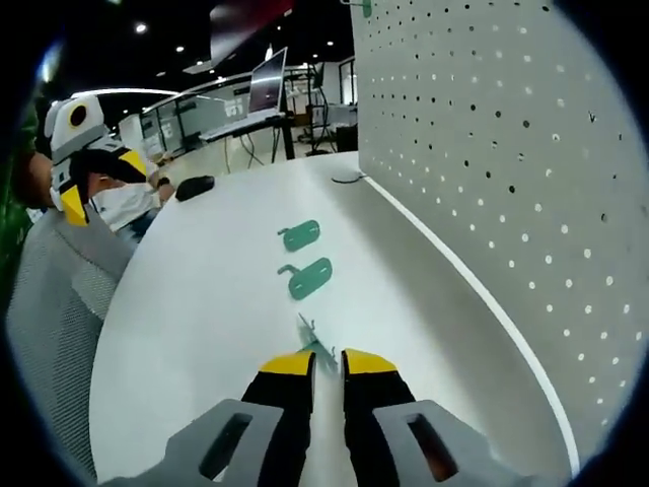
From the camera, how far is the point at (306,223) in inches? The depth is 8.8 inches.
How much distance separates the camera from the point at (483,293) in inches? Approximately 6.3 inches.
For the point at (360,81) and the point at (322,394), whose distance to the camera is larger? The point at (360,81), I'd say.
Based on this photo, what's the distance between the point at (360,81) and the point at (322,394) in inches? 15.7 inches or so.
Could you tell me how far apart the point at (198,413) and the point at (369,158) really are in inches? It's about 15.3 inches.
